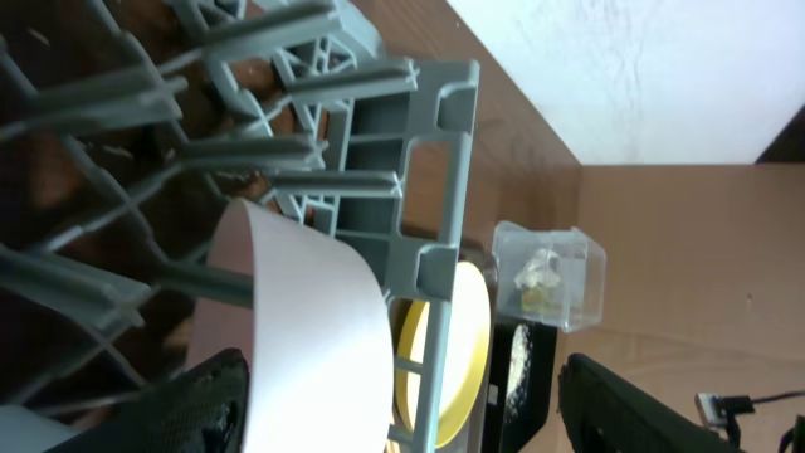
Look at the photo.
gap between jaw tips and the yellow plate seen at [468, 337]? Use millimetres. Just the number.
=> 413
